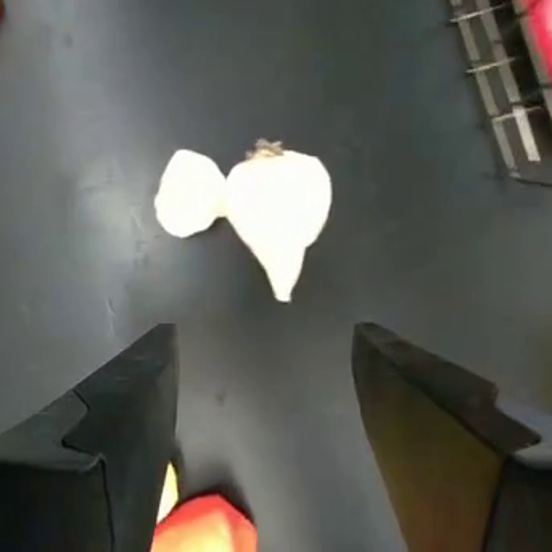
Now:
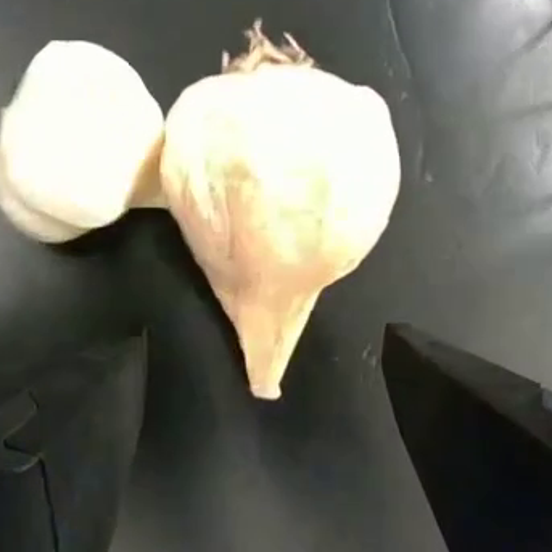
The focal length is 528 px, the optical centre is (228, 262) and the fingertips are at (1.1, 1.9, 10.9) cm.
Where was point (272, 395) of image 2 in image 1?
[286, 299]
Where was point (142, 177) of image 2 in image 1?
[218, 206]
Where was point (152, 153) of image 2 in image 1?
[221, 197]
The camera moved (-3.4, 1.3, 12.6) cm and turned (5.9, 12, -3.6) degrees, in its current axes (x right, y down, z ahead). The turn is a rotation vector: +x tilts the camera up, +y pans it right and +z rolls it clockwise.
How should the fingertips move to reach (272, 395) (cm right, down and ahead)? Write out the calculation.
Match in image 1: (286, 299)
Lens distortion: small
With the camera's turn undone = (286, 299) rotated by (-5.9, -12, 3.6) degrees = (171, 354)
Shift in x = 171 − 272 = -101 px
Pixels from centre = 171 − 228 = -57 px
Depth = (focal length × move right − pixels from centre × move ahead) / shift = (528 × (-3.4) − (-57) × 12.6) / (-101) = (-1795.2 − (-718.2)) / (-101) = -1077 / (-101) = 10.7 cm
Right of the camera = (x − centre x) × depth / focal length = (272 − 228) × 10.7 / 528 = 0.9 cm
Down from the camera = (y − centre y) × depth / focal length = (395 − 262) × 10.7 / 528 = 2.7 cm
Offset = (right, down, depth) − fingertips = (0.9, 2.7, 10.7) − (1.1, 1.9, 10.9) = (-0.2, 0.8, -0.2) cm
Between the fingers? yes
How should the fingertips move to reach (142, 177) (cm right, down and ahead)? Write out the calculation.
Match in image 1: (218, 206)
Lens distortion: small
With the camera's turn undone = (218, 206) rotated by (-5.9, -12, 3.6) degrees = (108, 256)
Shift in y = 256 − 177 = 79 px
Pixels from centre = 256 − 262 = -6 px
Depth = (focal length × move down − pixels from centre × move ahead) / shift = (528 × 1.3 − (-6) × 12.6) / 79 = (686.4 − (-75.6)) / 79 = 762 / 79 = 9.6 cm
Right of the camera = (x − centre x) × depth / focal length = (142 − 228) × 9.6 / 528 = -1.6 cm
Down from the camera = (y − centre y) × depth / focal length = (177 − 262) × 9.6 / 528 = -1.5 cm
Offset = (right, down, depth) − fingertips = (-1.6, -1.5, 9.6) − (1.1, 1.9, 10.9) = (-2.7, -3.4, -1.3) cm
Between the fingers? no
